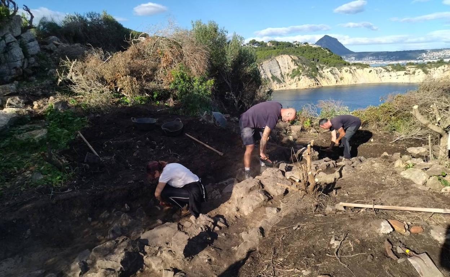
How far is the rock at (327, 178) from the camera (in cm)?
459.4
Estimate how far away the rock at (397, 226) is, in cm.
296.5
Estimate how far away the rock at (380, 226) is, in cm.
296.7
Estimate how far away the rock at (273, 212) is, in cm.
389.0
